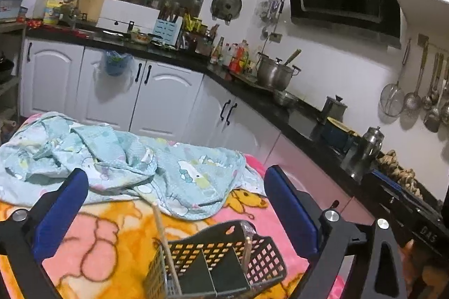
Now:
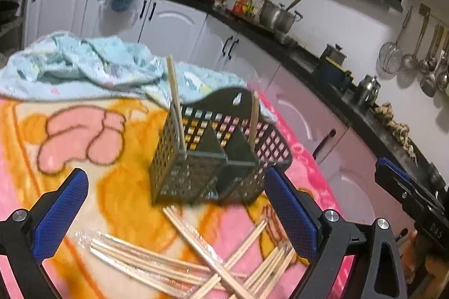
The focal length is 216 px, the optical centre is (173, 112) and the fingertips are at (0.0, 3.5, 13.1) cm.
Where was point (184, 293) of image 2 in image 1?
out of view
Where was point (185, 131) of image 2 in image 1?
[176, 258]
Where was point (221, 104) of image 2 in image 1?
[213, 237]
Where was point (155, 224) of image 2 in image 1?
out of view
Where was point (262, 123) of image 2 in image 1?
[258, 239]
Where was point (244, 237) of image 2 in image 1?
out of view
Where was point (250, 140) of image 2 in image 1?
[244, 256]
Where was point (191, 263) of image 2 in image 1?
out of view
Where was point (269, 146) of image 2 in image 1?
[265, 258]
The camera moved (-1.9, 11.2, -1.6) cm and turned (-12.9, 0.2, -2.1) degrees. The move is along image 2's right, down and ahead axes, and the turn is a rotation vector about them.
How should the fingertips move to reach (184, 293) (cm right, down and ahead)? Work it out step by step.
Match in image 1: out of view, so can't triangulate
Depth ≈ 17.9 cm
Right of the camera ≈ 1.2 cm
Down from the camera ≈ 20.4 cm
Offset = (right, down, depth) − fingertips = (1.2, 20.4, 17.9) − (0.0, 3.5, 13.1) = (1.2, 16.9, 4.8) cm
Would closing now pinch that exact spot? no
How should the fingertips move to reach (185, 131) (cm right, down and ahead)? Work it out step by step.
Match in image 1: (176, 258)
Lens distortion: too large to triangulate
Depth ≈ 29.4 cm
Right of the camera = (x − centre x) × depth / focal length = (185 − 173) × 29.4 / 216 = 1.6 cm
Down from the camera = (y − centre y) × depth / focal length = (131 − 112) × 29.4 / 216 = 2.6 cm
Offset = (right, down, depth) − fingertips = (1.6, 2.6, 29.4) − (0.0, 3.5, 13.1) = (1.6, -0.9, 16.3) cm
Would closing now pinch that exact spot? no
